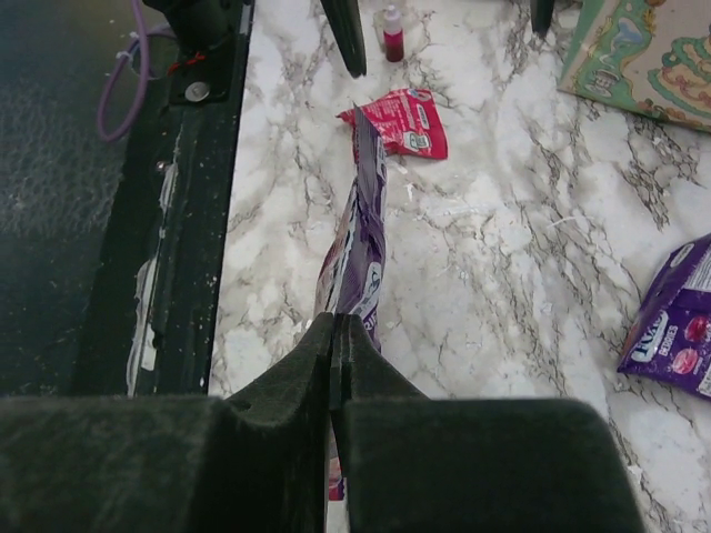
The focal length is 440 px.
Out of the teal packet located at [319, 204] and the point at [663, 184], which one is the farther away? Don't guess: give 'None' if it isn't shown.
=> None
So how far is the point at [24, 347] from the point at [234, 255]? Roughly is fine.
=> The point at [24, 347] and the point at [234, 255] are 21 cm apart.
